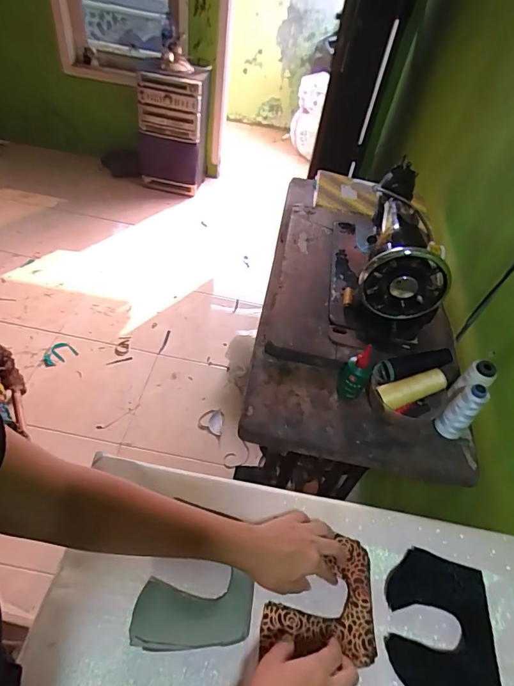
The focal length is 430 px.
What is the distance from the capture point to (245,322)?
1937mm

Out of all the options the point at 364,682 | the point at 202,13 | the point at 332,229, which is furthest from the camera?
the point at 202,13

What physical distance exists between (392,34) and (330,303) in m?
2.183

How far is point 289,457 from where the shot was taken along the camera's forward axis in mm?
1226

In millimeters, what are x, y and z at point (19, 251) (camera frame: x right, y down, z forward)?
(-1158, -447, 2095)

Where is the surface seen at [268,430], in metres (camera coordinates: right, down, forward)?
(0.018, 0.138, 0.680)

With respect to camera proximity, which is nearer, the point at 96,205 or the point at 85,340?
the point at 85,340

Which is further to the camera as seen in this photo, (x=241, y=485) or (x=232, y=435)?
(x=232, y=435)

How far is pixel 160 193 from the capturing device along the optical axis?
2559 mm

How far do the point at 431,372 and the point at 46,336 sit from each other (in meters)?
1.525

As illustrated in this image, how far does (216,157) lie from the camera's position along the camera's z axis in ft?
8.549

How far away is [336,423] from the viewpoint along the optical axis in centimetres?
70.9

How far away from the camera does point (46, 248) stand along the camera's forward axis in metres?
2.145

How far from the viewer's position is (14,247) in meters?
2.121

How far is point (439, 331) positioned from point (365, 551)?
1.820ft

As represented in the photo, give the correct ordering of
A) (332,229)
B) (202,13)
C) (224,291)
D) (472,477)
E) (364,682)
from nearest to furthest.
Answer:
(364,682)
(472,477)
(332,229)
(224,291)
(202,13)

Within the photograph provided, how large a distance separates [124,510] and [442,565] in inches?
16.05

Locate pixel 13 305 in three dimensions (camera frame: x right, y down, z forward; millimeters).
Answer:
(-1029, -158, 1812)

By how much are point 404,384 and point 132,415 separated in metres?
1.097

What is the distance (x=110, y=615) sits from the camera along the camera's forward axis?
49.4cm

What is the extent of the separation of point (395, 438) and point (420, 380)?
0.104m

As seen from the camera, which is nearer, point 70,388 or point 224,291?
point 70,388

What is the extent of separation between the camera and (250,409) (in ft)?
2.324
